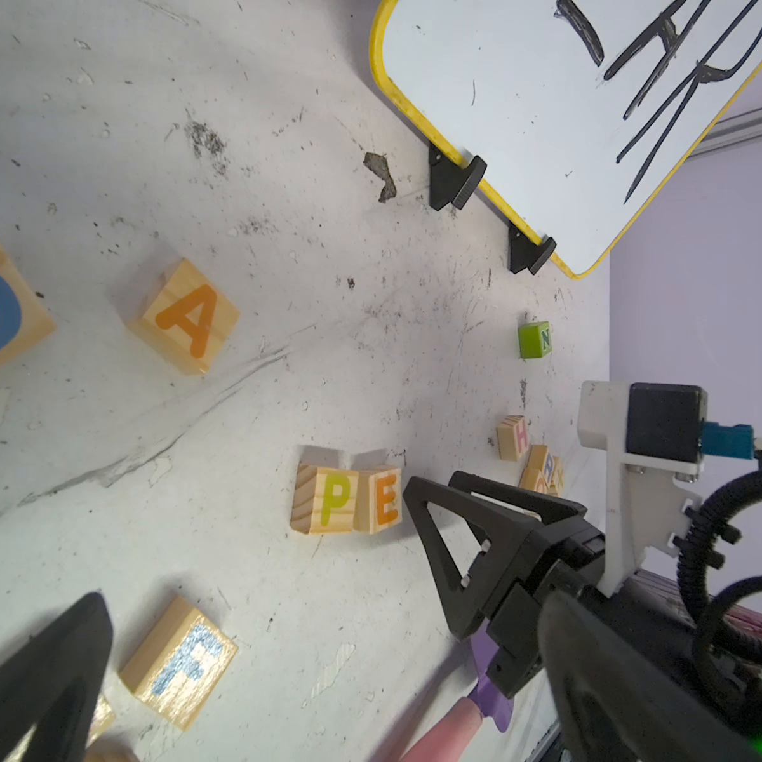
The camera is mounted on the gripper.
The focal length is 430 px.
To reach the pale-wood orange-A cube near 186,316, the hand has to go left.
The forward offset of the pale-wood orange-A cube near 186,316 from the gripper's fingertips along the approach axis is 3.5 in.
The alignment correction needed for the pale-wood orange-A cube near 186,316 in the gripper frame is 2.1 in to the left and 1.4 in up.
